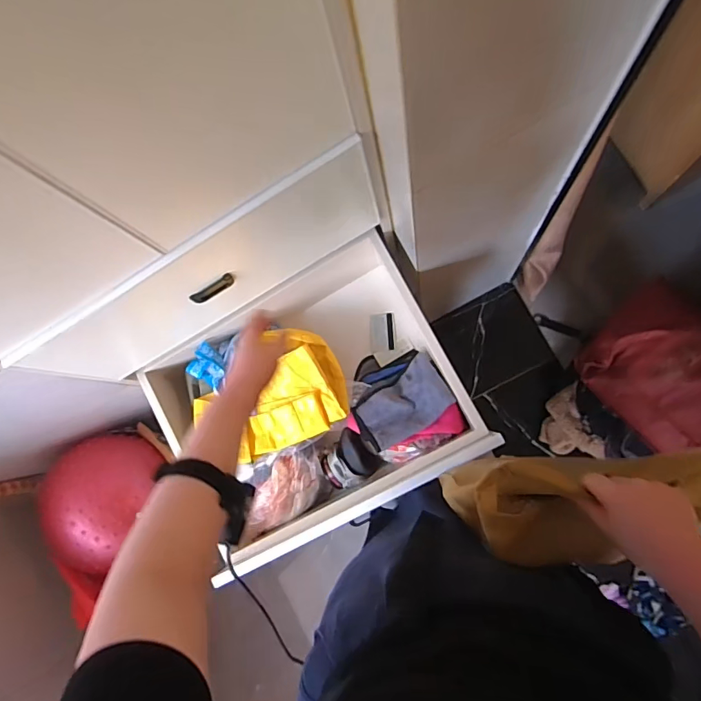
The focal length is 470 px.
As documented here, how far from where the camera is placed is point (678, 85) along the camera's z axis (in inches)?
43.64

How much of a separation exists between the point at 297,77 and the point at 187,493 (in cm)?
49.0

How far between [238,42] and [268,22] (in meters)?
0.038

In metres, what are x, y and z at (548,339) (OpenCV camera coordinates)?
(0.599, -0.017, 1.446)

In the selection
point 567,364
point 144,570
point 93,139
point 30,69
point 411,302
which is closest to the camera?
point 144,570

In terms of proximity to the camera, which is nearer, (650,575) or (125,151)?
(650,575)

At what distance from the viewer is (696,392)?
1.055 meters

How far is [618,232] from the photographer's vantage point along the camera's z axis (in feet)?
5.034

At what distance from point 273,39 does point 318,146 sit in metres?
0.118

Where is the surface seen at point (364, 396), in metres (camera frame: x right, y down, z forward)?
(0.028, 0.109, 0.997)

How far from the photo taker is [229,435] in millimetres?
497

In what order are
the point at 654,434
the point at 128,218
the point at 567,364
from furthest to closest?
the point at 567,364 > the point at 654,434 > the point at 128,218

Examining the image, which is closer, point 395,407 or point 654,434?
point 395,407

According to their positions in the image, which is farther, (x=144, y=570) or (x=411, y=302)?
(x=411, y=302)

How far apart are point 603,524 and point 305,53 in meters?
0.609

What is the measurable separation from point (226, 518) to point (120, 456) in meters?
0.771

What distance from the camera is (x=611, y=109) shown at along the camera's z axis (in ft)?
2.186

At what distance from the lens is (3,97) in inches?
17.55

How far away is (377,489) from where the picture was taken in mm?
848

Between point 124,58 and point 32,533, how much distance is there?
121.4cm

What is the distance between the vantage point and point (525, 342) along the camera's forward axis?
1.450 meters

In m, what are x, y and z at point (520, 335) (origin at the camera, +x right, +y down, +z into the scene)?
(0.518, -0.031, 1.456)

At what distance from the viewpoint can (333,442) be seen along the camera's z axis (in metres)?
1.045
